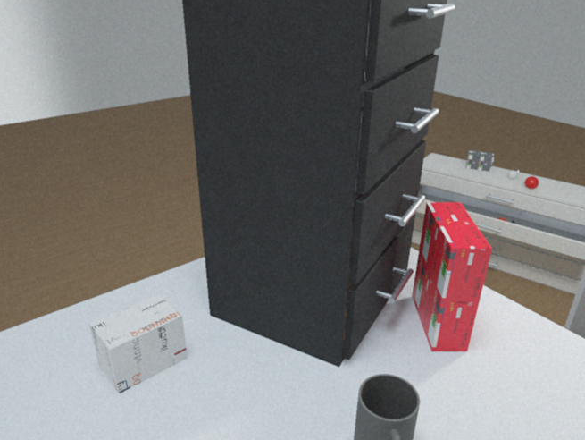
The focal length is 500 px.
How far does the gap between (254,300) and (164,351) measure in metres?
0.165

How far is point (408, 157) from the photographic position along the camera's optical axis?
821mm

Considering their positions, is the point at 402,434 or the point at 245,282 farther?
the point at 245,282

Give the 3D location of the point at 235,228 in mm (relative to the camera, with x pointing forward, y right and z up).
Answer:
(792, -91, -14)

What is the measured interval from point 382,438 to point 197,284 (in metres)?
0.516

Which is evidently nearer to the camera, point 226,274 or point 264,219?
point 264,219

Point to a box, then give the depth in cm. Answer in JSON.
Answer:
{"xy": [449, 275], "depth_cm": 76.2}

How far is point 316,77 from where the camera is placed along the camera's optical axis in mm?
615

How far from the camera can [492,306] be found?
0.948 meters

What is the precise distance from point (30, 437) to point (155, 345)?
20.0 centimetres

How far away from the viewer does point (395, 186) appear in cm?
78.9

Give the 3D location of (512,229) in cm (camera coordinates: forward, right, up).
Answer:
(222.5, 99.1, -4.2)

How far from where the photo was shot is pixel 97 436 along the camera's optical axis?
68.3 cm

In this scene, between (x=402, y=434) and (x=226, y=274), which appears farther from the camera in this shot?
(x=226, y=274)

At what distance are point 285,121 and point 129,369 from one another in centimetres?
43.4

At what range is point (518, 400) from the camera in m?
0.745

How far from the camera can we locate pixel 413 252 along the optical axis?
112.0 centimetres

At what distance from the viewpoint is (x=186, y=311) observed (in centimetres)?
92.5

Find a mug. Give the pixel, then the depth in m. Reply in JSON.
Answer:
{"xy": [382, 431], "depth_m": 0.602}
